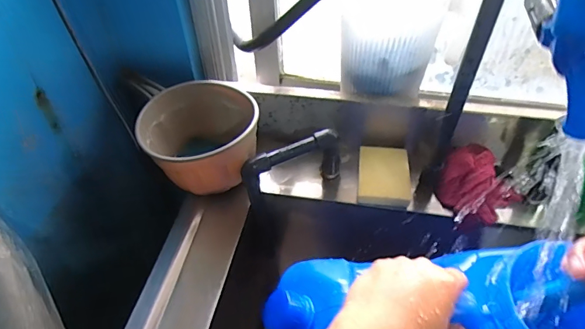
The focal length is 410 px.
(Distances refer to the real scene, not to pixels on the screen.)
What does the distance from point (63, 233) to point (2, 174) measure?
0.499 feet

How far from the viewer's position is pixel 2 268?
455 mm

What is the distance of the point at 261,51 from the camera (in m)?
0.748

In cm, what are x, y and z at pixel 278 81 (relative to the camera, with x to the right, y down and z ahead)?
(-2.6, -15.6, 76.9)

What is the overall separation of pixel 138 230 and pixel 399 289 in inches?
22.20

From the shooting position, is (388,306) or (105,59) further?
(105,59)

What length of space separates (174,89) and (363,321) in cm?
46.5

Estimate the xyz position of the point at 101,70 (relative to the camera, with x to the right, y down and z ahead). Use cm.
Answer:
(-30.1, -14.9, 64.5)

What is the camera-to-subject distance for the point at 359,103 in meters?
0.622

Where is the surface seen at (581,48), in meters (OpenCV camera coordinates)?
(0.163, -0.065, 0.231)

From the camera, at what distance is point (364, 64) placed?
57.7 centimetres

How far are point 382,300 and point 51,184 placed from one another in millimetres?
500

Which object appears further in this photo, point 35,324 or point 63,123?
point 63,123

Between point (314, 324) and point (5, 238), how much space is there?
1.223ft

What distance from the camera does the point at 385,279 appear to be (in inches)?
13.22

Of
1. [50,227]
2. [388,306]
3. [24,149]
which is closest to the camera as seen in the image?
[388,306]

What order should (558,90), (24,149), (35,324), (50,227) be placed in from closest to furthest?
(35,324) → (24,149) → (50,227) → (558,90)

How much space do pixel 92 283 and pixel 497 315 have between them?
2.033 feet

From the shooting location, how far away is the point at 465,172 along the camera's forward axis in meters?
0.585

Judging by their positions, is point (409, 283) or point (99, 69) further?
point (99, 69)

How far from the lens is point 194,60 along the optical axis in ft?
2.165

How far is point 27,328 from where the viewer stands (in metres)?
0.473

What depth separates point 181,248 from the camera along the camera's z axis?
1.835ft
